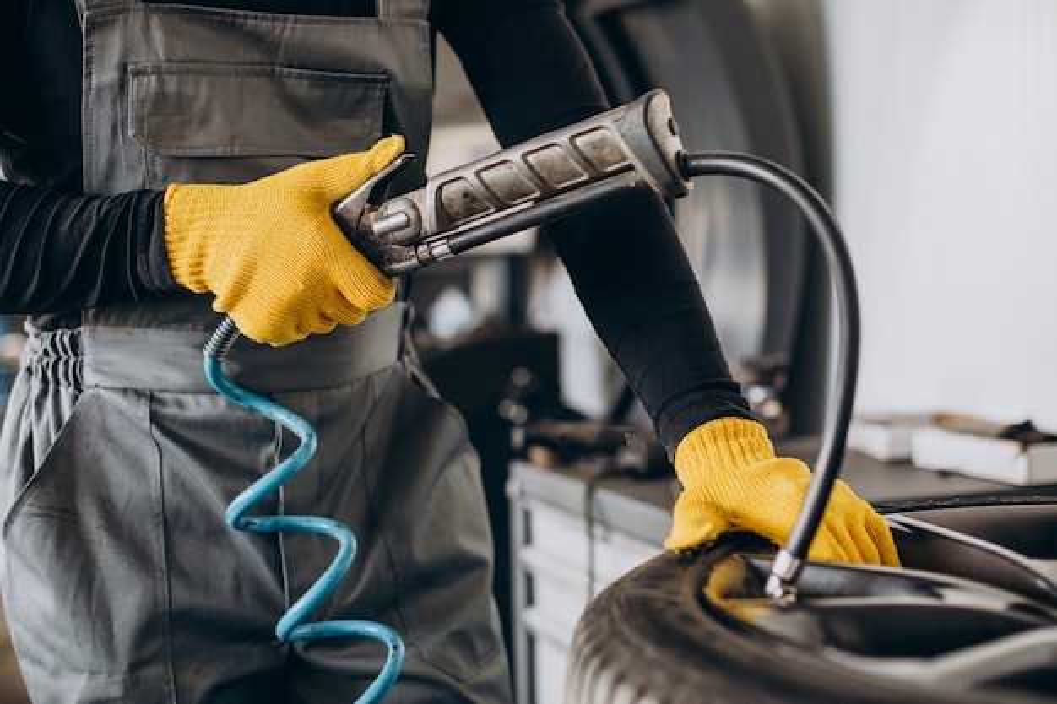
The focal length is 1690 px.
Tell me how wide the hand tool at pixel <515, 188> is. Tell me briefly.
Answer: 0.05 meters, roughly.
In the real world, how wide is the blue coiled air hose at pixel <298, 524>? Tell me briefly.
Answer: About 0.08 meters, judging by the image.
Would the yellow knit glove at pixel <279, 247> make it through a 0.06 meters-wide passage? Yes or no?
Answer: no
